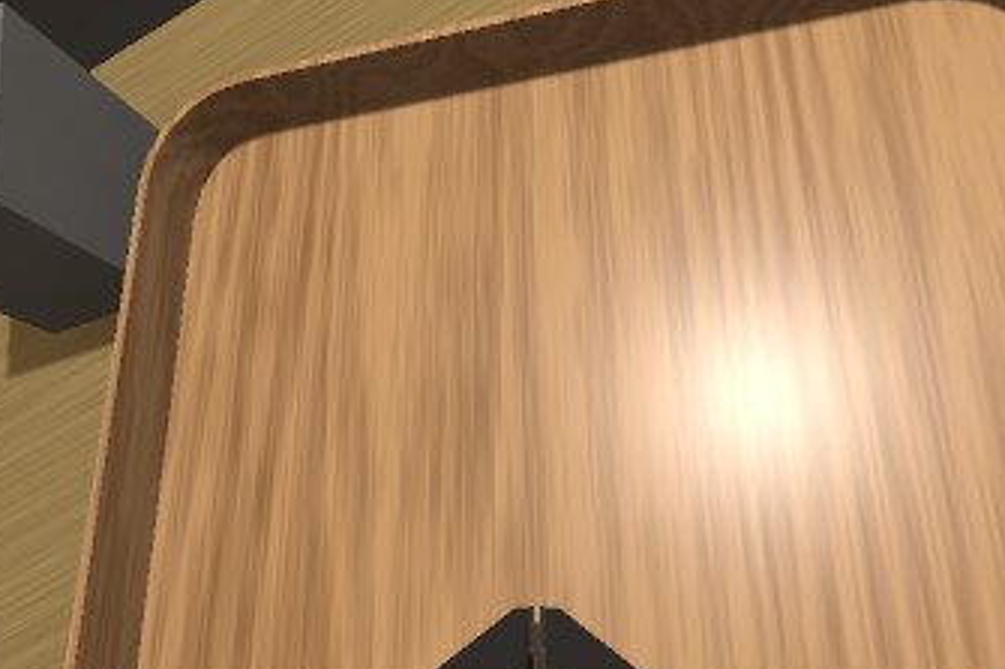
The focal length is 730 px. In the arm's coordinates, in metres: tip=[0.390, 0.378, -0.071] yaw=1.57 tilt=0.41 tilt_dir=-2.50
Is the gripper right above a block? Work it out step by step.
Block: at (1, 172)
Going straight down, the gripper lands at: (546, 638)
Error right in the image ≈ -0.121 m
Error up in the image ≈ 0.106 m
Image right, in the arm's axes = (cos(yaw), sin(yaw)) = (cos(1.57), sin(1.57)) = (0.001, 1.000)
Image up, in the arm's axes = (-sin(yaw), cos(yaw)) = (-1.000, 0.001)
Move = error right × image right + error up × image up = -0.121 × (0.001, 1.000) + 0.106 × (-1.000, 0.001) = (-0.106, -0.121) m
Goal = tip + move = (0.390, 0.378) + (-0.106, -0.121) = (0.284, 0.257) m
Length of the move = √((-0.106)² + (-0.121)²) = 0.161 m
Lined up (within 0.02 m)? 0.161 ≥ 0.02, so no
